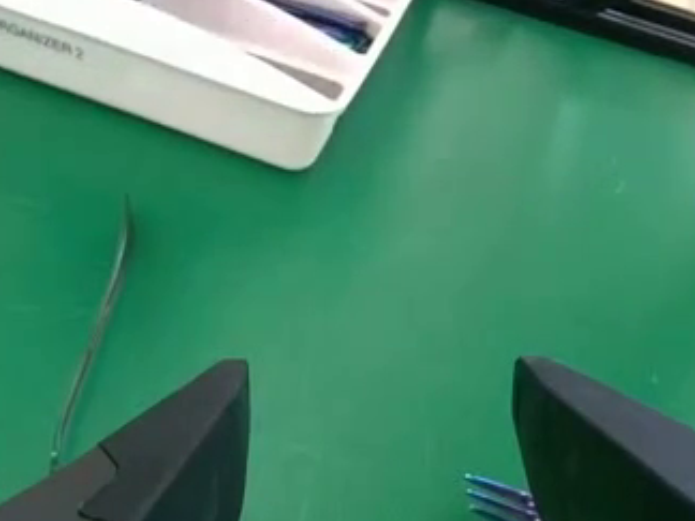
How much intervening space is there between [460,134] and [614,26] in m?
0.22

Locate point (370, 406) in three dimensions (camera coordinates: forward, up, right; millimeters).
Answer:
(270, -57, 9)

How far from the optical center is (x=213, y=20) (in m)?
0.42

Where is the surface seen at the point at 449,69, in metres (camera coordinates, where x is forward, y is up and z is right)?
(0.471, 0.127, 0.068)

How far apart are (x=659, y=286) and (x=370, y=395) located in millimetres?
174

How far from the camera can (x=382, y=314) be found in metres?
0.30

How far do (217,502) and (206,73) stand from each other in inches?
10.84

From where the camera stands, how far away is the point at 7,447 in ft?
0.75

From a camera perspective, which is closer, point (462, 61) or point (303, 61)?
point (303, 61)

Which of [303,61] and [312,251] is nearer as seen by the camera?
[312,251]

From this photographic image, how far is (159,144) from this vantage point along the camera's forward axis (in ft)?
1.17

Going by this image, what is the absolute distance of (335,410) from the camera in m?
0.27

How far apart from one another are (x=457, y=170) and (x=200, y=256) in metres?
0.16

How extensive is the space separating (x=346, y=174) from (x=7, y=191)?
0.541ft

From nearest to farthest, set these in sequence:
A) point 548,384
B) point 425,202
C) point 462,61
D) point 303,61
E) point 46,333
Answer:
point 548,384 → point 46,333 → point 425,202 → point 303,61 → point 462,61

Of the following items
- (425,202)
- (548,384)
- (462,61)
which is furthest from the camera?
(462,61)

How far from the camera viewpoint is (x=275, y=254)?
0.32 metres

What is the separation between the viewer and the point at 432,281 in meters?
0.33

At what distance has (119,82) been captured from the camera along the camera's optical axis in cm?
34.9

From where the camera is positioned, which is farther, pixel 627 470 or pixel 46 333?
pixel 46 333

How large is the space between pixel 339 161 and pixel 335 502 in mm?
194

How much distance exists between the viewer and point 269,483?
9.39 inches

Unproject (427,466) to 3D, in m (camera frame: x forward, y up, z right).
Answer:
(0.256, -0.076, 0.030)
